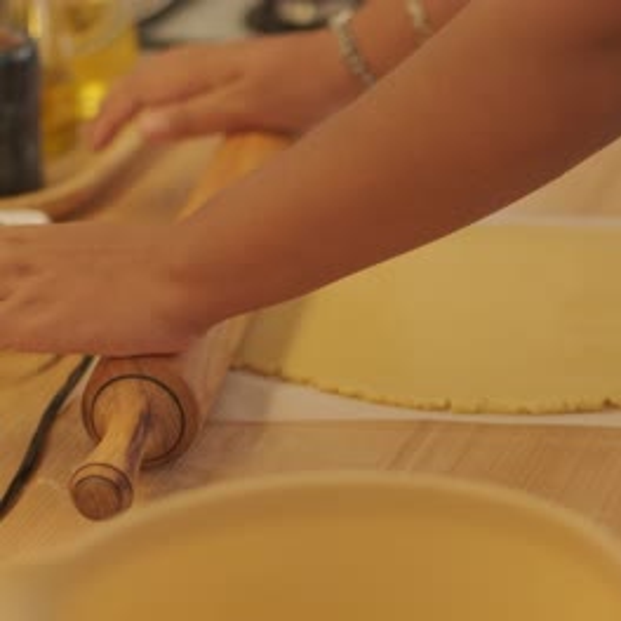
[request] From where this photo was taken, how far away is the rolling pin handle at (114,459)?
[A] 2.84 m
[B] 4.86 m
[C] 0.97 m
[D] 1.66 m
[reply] [D]
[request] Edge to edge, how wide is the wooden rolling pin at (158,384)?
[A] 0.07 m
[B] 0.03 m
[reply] [A]
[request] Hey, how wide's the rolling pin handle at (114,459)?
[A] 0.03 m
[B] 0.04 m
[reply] [A]
